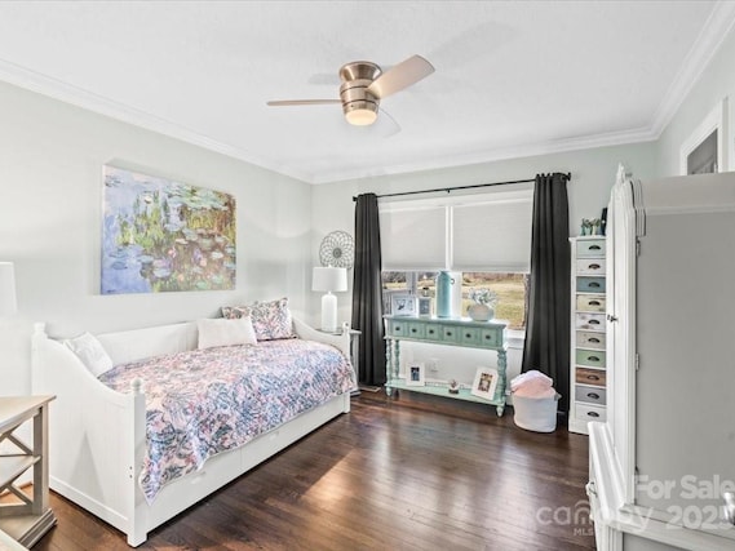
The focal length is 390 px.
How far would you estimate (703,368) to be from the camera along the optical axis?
1.12 metres

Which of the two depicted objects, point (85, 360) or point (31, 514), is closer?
point (31, 514)

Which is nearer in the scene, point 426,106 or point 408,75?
point 408,75

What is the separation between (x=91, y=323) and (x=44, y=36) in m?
1.79

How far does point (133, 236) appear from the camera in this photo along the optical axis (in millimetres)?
2964

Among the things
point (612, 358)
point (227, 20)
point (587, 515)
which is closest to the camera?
point (612, 358)

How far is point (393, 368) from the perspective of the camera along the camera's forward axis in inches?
170

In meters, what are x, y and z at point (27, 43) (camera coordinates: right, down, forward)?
(-1.85, -1.26, 2.03)

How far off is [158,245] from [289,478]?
2096 millimetres

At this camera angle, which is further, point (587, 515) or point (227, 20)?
point (587, 515)

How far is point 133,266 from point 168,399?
139cm

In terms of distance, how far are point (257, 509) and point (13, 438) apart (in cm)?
133

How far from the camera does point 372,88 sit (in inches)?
81.9

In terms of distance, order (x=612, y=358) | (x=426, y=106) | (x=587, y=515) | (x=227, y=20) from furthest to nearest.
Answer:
(x=426, y=106) > (x=587, y=515) > (x=227, y=20) > (x=612, y=358)

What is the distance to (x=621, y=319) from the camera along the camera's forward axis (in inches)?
50.6

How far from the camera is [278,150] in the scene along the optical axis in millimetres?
3938

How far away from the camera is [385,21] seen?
1.89 m

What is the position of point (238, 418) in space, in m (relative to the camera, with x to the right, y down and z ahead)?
(-0.82, 0.90, 2.41)

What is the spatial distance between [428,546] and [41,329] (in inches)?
103

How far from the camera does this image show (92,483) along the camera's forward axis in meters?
2.04

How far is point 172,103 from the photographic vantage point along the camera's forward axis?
2.81 metres

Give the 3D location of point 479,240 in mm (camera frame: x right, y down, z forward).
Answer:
(1180, -368, 4141)

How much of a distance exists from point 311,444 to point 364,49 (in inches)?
109
